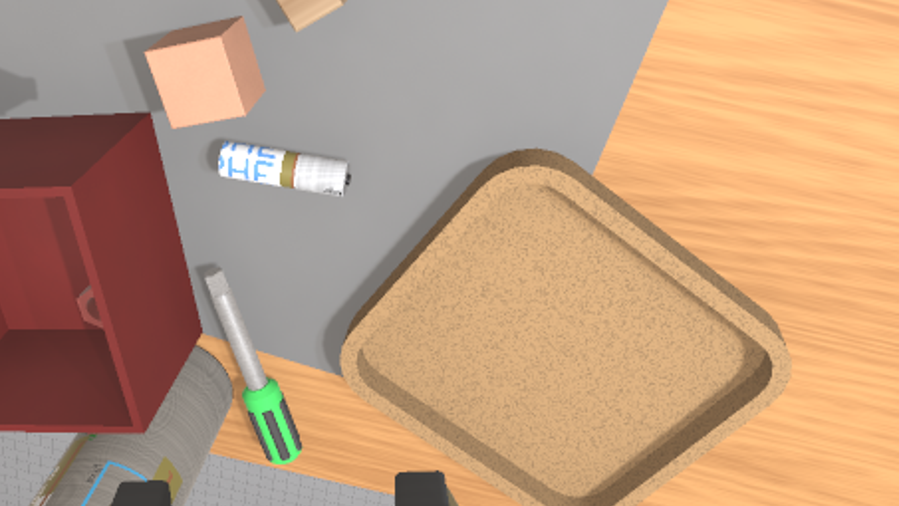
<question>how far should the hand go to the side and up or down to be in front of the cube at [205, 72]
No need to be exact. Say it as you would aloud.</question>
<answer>four centimetres left / one centimetre up</answer>
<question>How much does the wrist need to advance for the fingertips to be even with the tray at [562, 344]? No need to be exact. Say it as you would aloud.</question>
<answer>twenty-six centimetres</answer>
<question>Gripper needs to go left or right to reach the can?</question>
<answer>left</answer>
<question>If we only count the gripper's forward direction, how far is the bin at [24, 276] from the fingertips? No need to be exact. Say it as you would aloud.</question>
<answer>thirty centimetres</answer>
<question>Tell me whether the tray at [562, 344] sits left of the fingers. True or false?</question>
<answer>false</answer>
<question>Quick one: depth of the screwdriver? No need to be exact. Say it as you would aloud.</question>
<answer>forty-one centimetres</answer>
